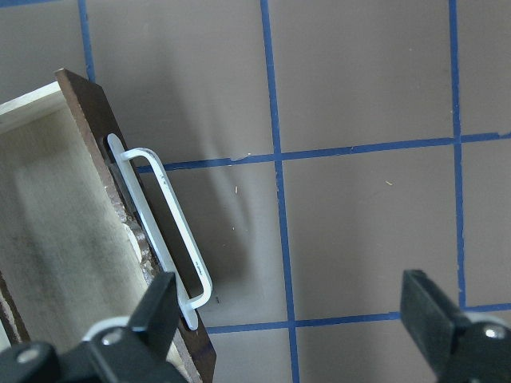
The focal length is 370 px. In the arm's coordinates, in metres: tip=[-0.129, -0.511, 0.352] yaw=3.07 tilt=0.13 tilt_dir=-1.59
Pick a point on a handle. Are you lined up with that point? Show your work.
Handle: at (123, 155)
Spot straight below the gripper: (278, 198)
Offset right in the picture ≈ -0.145 m
Offset up in the picture ≈ 0.057 m
Picture right, in the arm's axes = (cos(yaw), sin(yaw)) = (cos(3.07), sin(3.07)) = (-0.997, 0.072)
Picture up, in the arm's axes = (-sin(yaw), cos(yaw)) = (-0.072, -0.997)
Move = offset right × picture right + offset up × picture up = -0.145 × (-0.997, 0.072) + 0.057 × (-0.072, -0.997) = (0.140, -0.067) m
Goal = tip + move = (-0.129, -0.511) + (0.140, -0.067) = (0.011, -0.578) m
Length of the move = √(0.140² + (-0.067)²) = 0.155 m
Lined up (within 0.02 m)? 0.155 ≥ 0.02, so no
